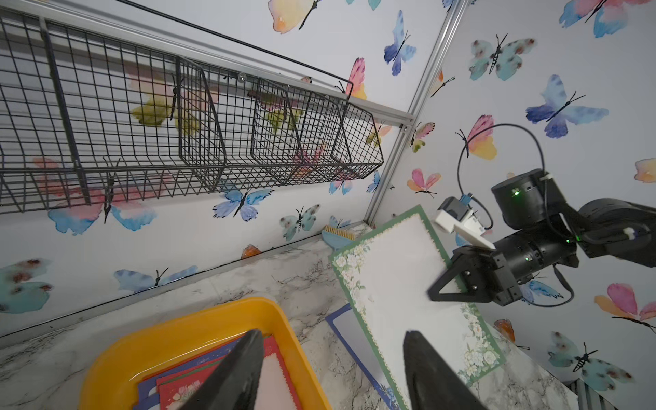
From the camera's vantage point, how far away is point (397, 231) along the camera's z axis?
0.35 m

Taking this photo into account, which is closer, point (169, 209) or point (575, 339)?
point (169, 209)

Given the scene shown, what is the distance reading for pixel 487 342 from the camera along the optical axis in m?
0.33

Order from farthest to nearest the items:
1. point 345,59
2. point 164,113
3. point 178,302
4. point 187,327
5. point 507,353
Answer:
point 507,353 > point 345,59 > point 178,302 > point 187,327 > point 164,113

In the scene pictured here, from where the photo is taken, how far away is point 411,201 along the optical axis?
0.85 m

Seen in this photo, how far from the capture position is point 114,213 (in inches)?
13.26

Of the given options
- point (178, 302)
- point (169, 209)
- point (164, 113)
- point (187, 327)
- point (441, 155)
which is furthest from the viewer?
point (441, 155)

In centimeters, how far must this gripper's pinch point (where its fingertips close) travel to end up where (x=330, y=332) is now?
43.8

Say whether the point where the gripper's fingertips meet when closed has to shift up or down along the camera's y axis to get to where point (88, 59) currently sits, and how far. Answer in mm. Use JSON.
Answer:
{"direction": "up", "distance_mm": 199}

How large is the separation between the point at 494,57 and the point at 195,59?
2.397 feet

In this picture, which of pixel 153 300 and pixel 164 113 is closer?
pixel 164 113

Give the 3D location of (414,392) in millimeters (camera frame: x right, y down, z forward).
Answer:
(29, 60, 80)

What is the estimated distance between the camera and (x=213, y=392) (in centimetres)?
6.3

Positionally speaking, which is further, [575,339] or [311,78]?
[575,339]

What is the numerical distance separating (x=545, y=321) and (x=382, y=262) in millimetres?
647

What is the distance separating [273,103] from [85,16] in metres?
0.24

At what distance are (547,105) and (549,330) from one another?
0.57m

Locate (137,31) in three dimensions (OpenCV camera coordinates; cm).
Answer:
(-21.9, -18.8, 25.9)

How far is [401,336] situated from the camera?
32.3cm

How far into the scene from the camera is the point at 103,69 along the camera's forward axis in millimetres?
257

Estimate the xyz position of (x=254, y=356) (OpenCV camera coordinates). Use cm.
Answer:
(-2.9, 5.2, 8.7)

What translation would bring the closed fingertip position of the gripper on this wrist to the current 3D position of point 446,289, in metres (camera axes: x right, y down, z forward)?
(0.164, 0.056, 0.231)

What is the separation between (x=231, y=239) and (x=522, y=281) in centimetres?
52.6

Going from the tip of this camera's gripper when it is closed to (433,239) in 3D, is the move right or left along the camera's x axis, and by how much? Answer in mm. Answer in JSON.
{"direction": "right", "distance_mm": 152}

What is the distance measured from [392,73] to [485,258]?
52.2 cm

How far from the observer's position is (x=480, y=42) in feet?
2.10

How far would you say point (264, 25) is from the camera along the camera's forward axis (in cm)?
35.8
